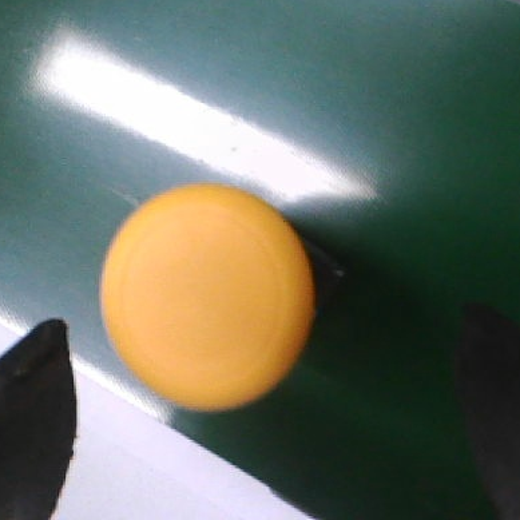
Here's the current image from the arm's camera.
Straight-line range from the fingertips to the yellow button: 2 cm.
